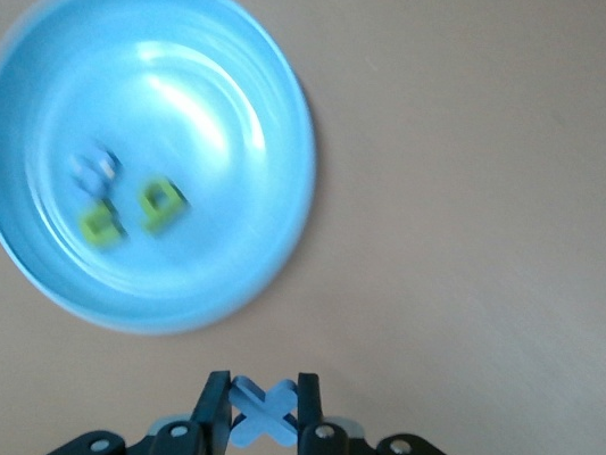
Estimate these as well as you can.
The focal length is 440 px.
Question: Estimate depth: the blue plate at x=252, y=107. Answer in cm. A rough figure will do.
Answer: It's roughly 26 cm from the lens.

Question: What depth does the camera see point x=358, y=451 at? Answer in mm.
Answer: Estimated at 116 mm.

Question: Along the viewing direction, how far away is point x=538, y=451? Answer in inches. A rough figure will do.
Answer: 10 in or so.

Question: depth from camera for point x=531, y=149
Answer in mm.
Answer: Close to 257 mm.

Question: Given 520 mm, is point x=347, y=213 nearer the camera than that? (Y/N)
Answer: Y

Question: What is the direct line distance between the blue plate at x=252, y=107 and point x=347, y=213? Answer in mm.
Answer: ~83 mm

